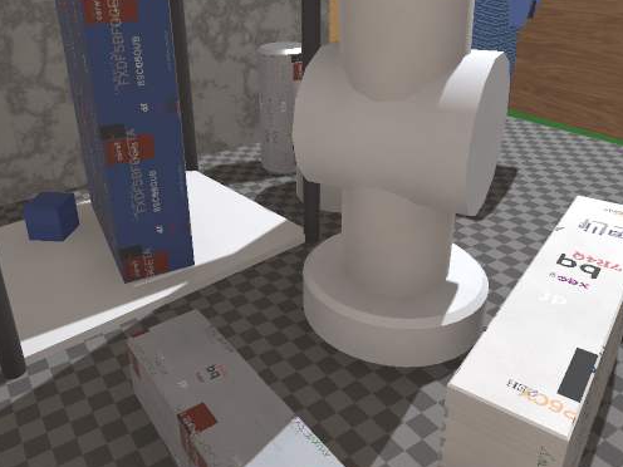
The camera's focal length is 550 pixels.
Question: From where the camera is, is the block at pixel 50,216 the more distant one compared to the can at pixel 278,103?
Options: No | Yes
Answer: No

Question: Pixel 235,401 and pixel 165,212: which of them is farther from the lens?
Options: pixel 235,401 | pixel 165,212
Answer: pixel 165,212

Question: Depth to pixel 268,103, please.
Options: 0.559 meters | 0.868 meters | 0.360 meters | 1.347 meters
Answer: 0.559 meters

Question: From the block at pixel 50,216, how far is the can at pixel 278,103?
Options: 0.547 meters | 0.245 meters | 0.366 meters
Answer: 0.245 meters

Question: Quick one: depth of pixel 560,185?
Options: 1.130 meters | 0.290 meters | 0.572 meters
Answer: 0.572 meters

